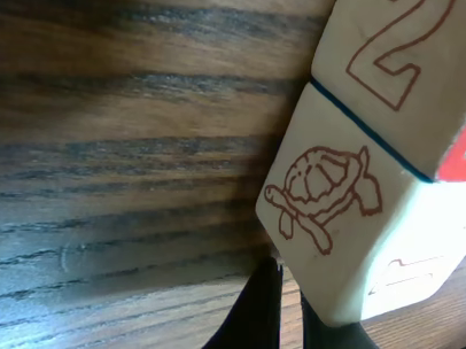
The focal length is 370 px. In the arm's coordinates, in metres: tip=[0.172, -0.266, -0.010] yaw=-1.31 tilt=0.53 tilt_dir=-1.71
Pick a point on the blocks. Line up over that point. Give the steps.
Blocks: pixel (389, 40)
Going straight down, the gripper lands at: (278, 265)
Gap right in the image ≈ 0.010 m
Gap up in the image ≈ 0.065 m
Image right, in the arm's axes = (cos(yaw), sin(yaw)) = (cos(-1.31), sin(-1.31)) = (0.258, -0.966)
Image up, in the arm's axes = (-sin(yaw), cos(yaw)) = (0.966, 0.258)
Move = gap right × image right + gap up × image up = 0.010 × (0.258, -0.966) + 0.065 × (0.966, 0.258) = (0.065, 0.007) m
Target = tip + move = (0.172, -0.266) + (0.065, 0.007) = (0.237, -0.259) m
Length of the move = √(0.065² + 0.007²) = 0.065 m
Lined up before moving (within 0.02 m)? 0.065 ≥ 0.02, so no
